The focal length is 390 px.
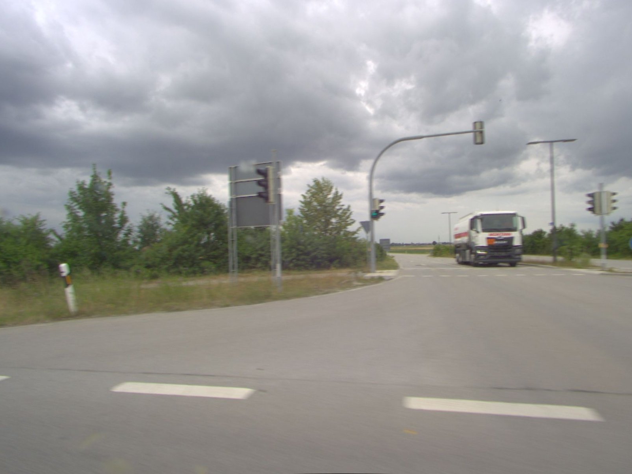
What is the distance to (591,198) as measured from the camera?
16020 millimetres

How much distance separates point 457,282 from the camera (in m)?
12.8

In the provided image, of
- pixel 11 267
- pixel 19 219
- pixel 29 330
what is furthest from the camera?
pixel 19 219

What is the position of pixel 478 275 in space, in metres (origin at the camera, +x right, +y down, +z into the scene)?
(6.50, 1.49, 15.05)

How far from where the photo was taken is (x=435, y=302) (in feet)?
28.2

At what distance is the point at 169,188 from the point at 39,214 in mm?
6195

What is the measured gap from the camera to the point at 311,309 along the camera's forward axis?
8168 mm

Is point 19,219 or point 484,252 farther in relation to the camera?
point 484,252

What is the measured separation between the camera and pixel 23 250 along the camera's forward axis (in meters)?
16.7

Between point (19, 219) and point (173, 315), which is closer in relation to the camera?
point (173, 315)

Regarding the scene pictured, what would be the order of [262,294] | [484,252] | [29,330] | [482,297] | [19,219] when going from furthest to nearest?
[484,252], [19,219], [262,294], [482,297], [29,330]

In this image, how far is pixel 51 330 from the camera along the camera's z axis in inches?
272

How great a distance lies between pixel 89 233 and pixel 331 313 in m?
17.0

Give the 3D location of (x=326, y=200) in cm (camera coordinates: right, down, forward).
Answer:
(72, -221, 2447)

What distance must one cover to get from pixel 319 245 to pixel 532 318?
49.9 ft

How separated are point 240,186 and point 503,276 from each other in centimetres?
1025

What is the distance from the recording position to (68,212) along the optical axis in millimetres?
18806

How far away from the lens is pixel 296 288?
1046 centimetres

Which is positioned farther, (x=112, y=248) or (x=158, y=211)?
(x=158, y=211)

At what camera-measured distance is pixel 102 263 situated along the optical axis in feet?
61.5

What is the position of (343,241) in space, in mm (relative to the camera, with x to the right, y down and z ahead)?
(1730, 252, 23901)

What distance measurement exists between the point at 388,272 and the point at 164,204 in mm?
13420

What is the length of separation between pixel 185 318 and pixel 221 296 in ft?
8.15
